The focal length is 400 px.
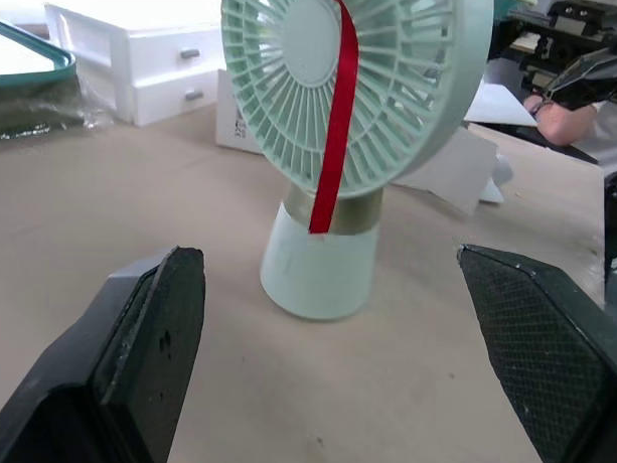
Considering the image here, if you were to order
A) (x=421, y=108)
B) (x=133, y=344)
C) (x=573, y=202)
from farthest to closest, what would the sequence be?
(x=573, y=202), (x=421, y=108), (x=133, y=344)

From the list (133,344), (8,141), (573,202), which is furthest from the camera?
(573,202)

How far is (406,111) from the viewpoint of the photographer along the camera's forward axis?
161 millimetres

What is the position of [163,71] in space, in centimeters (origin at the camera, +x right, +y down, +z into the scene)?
(-16.5, -18.1, 44.7)

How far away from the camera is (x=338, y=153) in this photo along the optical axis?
0.172 m

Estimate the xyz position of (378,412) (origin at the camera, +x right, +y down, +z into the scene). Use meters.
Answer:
(0.037, 0.096, 0.208)

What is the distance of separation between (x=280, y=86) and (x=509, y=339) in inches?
6.22

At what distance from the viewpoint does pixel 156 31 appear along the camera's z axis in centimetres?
42.3

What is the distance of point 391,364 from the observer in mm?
237

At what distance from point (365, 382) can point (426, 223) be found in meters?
0.202

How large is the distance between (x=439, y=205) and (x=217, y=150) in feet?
0.803

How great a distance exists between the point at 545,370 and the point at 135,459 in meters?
0.070

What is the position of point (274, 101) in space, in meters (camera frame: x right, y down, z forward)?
(-0.017, -0.065, 0.198)

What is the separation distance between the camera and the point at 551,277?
0.073 m

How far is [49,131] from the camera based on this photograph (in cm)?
38.2

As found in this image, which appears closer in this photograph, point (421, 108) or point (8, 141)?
point (421, 108)

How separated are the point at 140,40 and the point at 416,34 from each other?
36.3 centimetres

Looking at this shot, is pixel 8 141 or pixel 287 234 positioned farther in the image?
pixel 8 141

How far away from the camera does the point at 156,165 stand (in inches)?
15.14

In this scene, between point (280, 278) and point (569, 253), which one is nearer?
point (280, 278)

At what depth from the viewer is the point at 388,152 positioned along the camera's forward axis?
0.167 m

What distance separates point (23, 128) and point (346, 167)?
0.342 metres

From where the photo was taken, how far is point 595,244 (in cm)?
41.1
